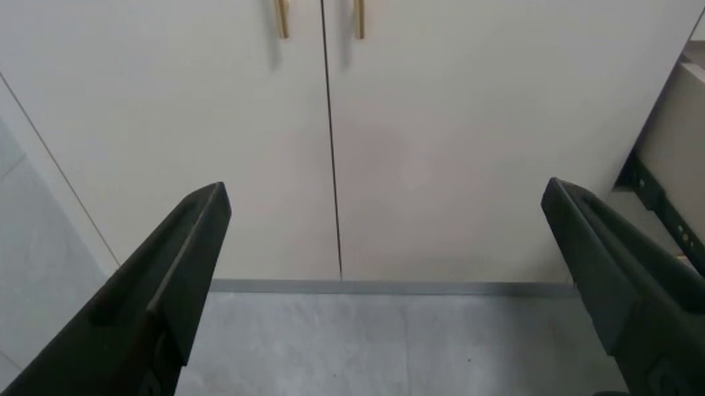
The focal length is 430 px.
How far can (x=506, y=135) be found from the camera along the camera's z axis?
0.565m

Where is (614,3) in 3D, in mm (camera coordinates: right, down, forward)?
(278, -207, 451)

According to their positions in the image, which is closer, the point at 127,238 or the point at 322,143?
the point at 322,143

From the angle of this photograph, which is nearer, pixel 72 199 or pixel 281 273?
pixel 72 199

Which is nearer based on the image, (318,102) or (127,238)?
(318,102)

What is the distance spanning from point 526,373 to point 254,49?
0.697 m

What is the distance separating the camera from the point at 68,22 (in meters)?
0.481

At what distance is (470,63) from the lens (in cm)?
50.1

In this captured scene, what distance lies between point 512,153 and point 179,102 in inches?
17.50

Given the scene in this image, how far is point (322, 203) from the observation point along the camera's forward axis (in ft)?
2.152

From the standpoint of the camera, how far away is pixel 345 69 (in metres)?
0.511

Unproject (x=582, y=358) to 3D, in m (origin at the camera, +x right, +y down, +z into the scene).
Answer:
(0.425, 0.298, 0.764)

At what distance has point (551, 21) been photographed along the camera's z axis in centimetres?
46.6

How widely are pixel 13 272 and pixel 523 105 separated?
2.387 feet

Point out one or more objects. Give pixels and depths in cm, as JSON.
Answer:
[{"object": "double cabinet doors", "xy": [331, 116], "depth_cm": 55.5}]

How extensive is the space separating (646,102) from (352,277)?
52.1 cm

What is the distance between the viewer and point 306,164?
1.989 ft

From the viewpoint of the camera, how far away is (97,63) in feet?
1.680
